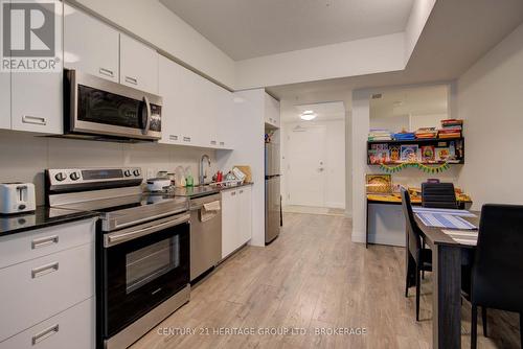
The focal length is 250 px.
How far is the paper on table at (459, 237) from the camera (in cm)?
149.6
